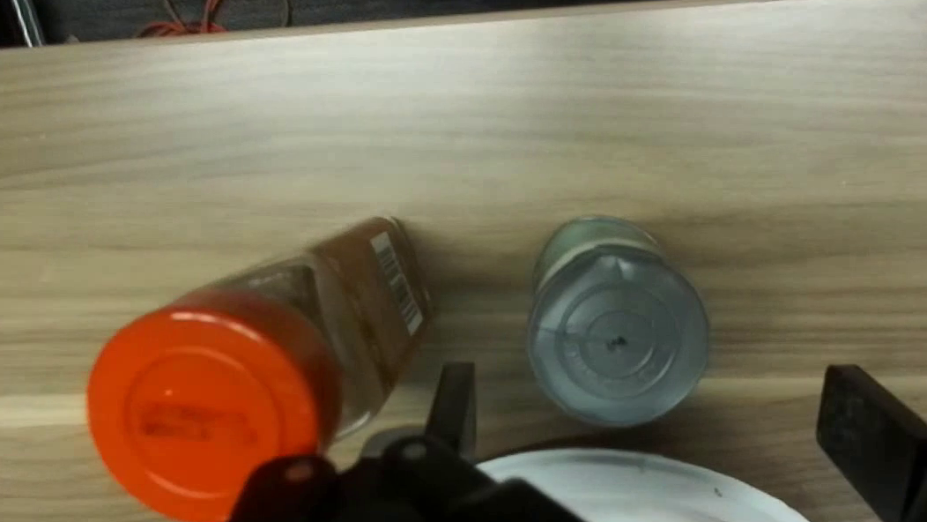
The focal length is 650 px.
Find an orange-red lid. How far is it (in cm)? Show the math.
Pixel: (213, 391)
Endpoints: (109, 470), (310, 324)
Size in pixels = sqrt((310 - 109)^2 + (470 - 324)^2) = 248 px
Physical size ≈ 4.6 cm
Distance = focal length * physical size / size in pixels = 650 * 4.6 / 248 = 12.1 cm
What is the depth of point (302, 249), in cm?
15.2
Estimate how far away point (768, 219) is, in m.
0.212
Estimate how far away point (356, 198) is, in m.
0.216
